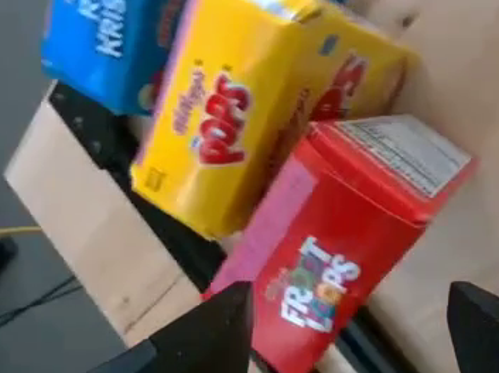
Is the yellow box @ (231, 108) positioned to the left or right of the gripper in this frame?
left

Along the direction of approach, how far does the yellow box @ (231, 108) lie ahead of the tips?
approximately 3.0 cm

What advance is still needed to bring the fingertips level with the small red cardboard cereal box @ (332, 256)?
approximately 1.8 cm

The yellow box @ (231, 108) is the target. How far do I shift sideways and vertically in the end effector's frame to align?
left 3.3 cm; up 4.3 cm

